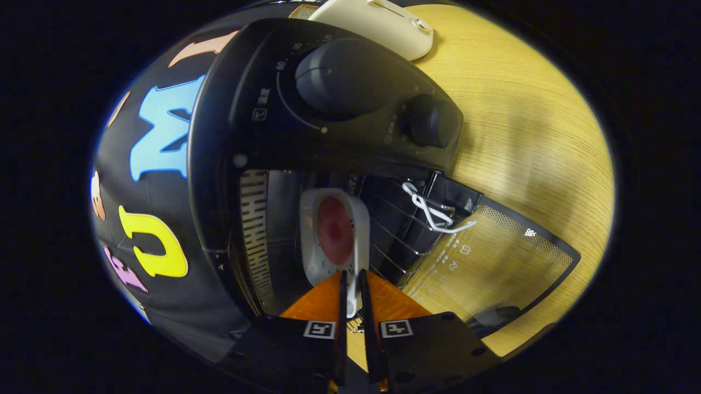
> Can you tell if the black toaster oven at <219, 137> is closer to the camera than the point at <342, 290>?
yes
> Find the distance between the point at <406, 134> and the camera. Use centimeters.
9.0 centimeters
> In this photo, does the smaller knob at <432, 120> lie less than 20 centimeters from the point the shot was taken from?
yes
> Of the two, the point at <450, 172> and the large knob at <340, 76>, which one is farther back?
the point at <450, 172>
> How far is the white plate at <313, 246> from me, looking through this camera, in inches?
7.7 inches
